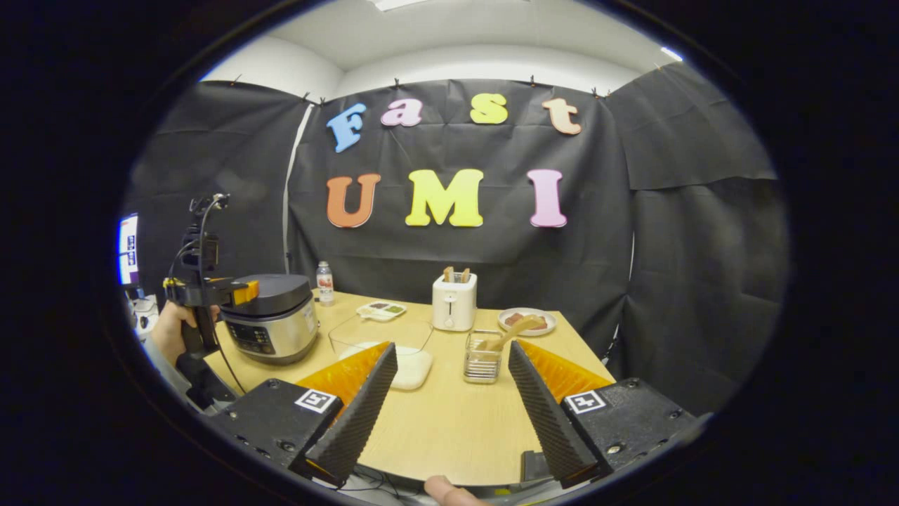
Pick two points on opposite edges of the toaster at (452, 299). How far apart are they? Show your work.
Actual size: about 12.9 cm
Opposite edges: (431, 299), (475, 300)
Size in pixels = sqrt((475 - 431)^2 + (300 - 299)^2) = 44 px
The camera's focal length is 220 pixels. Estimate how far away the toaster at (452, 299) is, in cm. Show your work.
Distance from the camera = focal length * actual size / size in pixels = 220 * 12.9 / 44 = 64.5 cm
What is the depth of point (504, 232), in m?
0.92
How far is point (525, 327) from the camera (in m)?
0.37
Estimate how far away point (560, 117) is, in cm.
84.7
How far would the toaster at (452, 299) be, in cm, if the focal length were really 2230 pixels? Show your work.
Distance from the camera = focal length * actual size / size in pixels = 2230 * 12.9 / 44 = 653.8 cm
